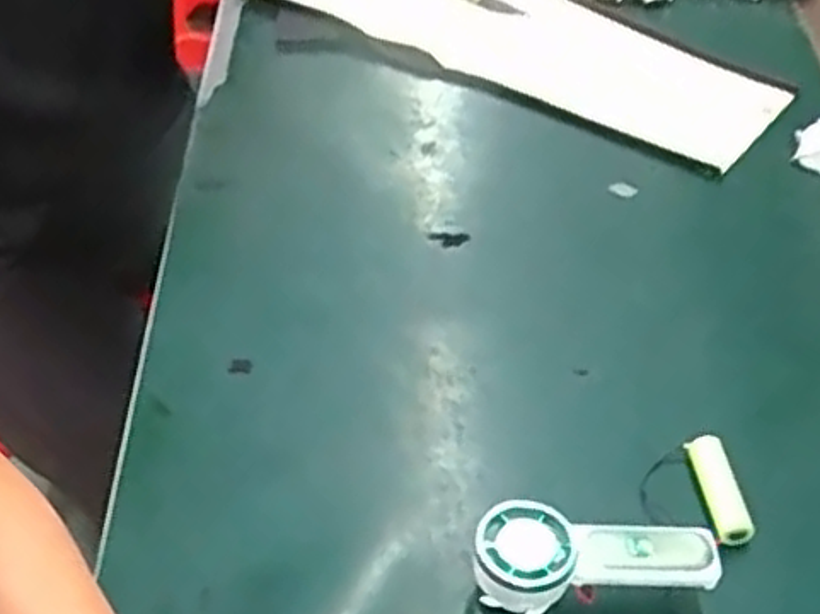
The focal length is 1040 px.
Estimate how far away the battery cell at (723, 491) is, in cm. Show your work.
Edge pixels: (698, 436), (740, 547)
Real size ≈ 5.2 cm
Apparent size = √((740 - 698)² + (547 - 436)²) = 119 px
Distance from the camera = focal length × real size / apparent size = 1040 × 5.2 / 119 = 45.4 cm
